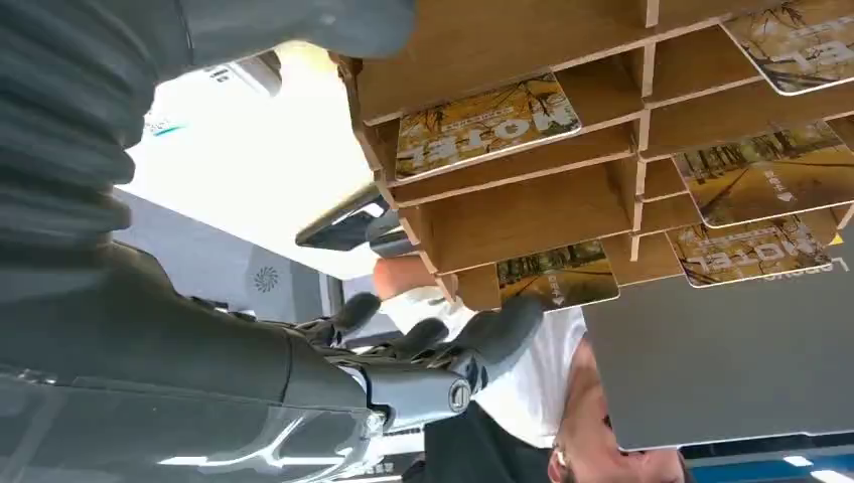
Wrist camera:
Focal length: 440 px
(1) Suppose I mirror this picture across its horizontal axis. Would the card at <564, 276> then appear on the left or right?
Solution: right
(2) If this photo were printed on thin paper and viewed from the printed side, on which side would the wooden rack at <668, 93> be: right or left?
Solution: right
